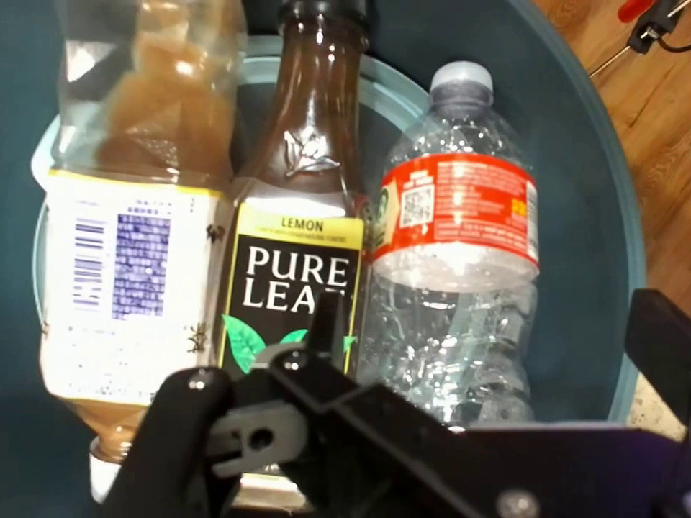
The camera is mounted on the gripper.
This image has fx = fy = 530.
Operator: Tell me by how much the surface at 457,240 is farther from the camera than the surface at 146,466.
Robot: 101 mm
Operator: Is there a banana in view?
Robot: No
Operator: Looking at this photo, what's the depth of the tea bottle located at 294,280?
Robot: 211 mm
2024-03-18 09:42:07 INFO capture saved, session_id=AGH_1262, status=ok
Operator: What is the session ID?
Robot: AGH_1262
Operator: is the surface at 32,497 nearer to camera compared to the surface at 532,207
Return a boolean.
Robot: false
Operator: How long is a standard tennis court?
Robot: A standard tennis court is about 23.77 metres (78 feet) long.
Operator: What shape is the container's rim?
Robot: Round
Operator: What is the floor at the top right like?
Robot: Brown, wood-look flooring
